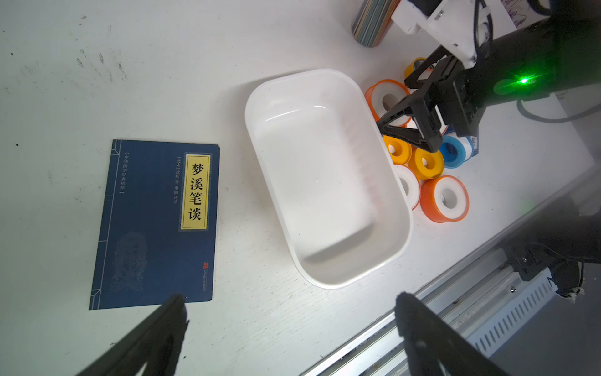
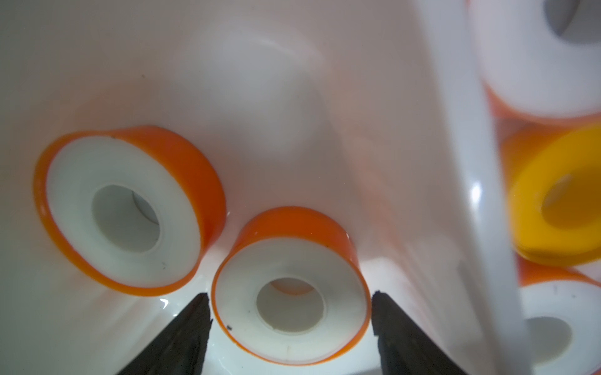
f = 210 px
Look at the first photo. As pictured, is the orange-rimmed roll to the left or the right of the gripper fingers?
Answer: right
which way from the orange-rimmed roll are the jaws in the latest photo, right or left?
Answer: right
